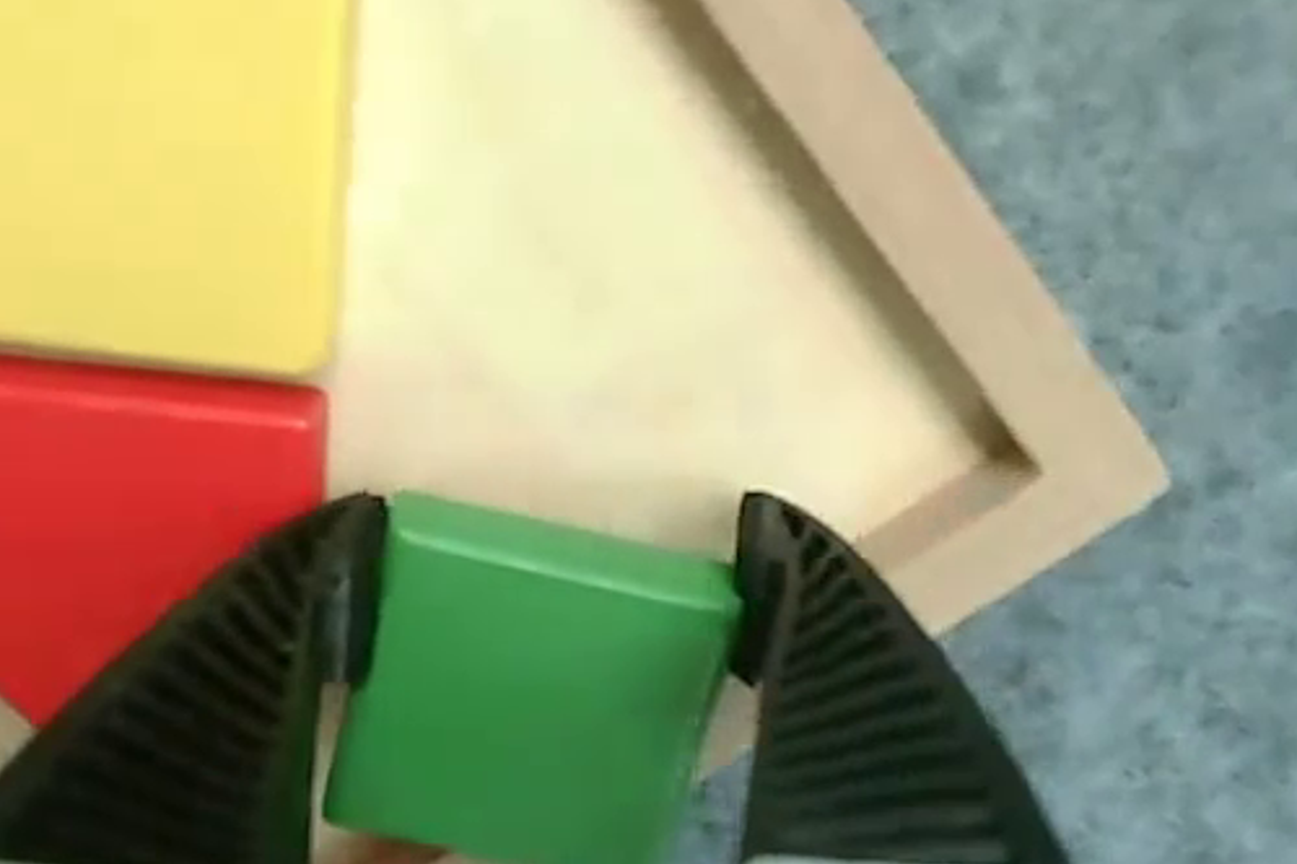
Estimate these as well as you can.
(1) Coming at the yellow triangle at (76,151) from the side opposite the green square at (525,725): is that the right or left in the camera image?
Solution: Left
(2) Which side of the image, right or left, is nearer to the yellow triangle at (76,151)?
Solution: Left
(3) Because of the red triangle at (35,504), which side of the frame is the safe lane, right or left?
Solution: Right
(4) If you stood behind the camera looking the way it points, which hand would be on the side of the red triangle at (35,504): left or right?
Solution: Left
